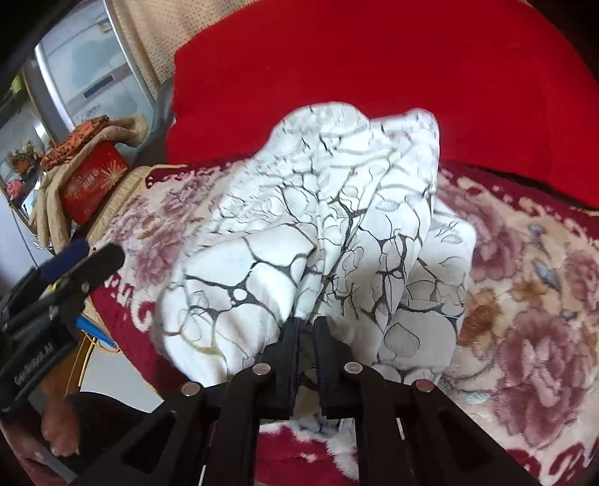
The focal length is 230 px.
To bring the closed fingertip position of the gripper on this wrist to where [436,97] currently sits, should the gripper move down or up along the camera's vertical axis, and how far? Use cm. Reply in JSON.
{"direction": "up", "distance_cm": 35.5}

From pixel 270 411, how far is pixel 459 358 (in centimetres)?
17.1

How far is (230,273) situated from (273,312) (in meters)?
0.030

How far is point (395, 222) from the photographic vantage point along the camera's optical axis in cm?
13.7

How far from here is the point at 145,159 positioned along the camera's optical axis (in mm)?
689

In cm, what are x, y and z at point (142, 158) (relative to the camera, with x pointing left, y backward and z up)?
(64.8, -68.7, 42.0)

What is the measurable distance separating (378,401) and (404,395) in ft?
0.044

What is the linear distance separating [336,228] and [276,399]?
107mm

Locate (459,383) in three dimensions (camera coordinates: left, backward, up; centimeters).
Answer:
(-13.1, -13.9, -10.2)

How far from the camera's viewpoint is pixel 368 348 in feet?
0.386

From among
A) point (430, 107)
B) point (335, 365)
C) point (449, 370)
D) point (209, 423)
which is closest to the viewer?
point (209, 423)

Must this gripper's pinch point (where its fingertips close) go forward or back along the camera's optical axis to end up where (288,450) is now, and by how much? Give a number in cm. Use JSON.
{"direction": "forward", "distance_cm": 2.5}

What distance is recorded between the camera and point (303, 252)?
0.414 ft

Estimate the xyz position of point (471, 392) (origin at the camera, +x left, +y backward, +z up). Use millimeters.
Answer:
(-142, -131, -110)

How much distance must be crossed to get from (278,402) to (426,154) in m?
0.194

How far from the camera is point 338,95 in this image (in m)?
0.390

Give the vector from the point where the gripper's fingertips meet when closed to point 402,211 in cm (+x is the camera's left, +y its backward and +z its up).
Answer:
(-6.5, -1.1, 7.0)

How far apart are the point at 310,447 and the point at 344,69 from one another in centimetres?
61.9

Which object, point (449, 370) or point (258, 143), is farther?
point (258, 143)

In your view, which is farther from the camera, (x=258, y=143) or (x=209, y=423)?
(x=258, y=143)

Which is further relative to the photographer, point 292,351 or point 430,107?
point 430,107

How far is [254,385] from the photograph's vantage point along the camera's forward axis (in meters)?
0.069

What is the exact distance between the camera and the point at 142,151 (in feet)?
2.246

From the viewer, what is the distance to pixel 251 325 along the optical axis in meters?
0.109

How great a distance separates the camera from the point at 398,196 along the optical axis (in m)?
0.144

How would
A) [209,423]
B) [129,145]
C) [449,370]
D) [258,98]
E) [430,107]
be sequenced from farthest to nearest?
1. [129,145]
2. [258,98]
3. [430,107]
4. [449,370]
5. [209,423]

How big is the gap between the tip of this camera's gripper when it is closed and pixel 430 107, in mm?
451
